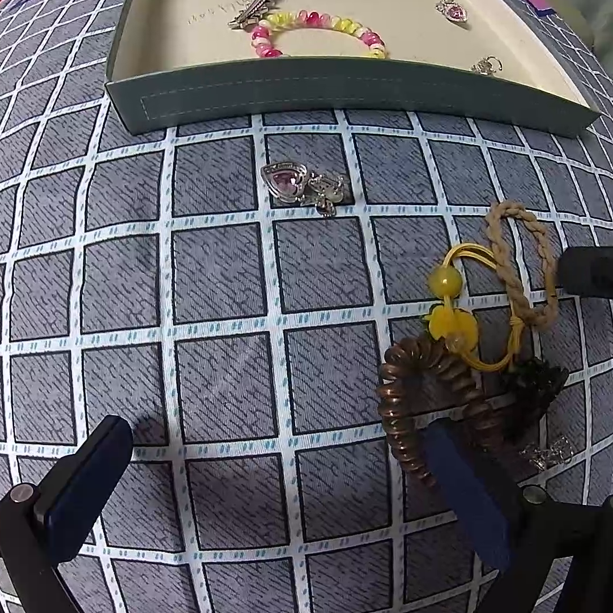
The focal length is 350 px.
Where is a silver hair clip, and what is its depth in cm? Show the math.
Location: (290, 182)
Endpoints: (261, 174), (343, 199)
Span in the image = sqrt((343 - 261)**2 + (199 - 174)**2) = 86 px
True span ~ 3.4 cm
Depth = focal length * true span / span in the image = 350 * 3.4 / 86 = 13.8 cm
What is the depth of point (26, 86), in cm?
14.5
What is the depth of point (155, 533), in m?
0.108
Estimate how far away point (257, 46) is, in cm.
14.0
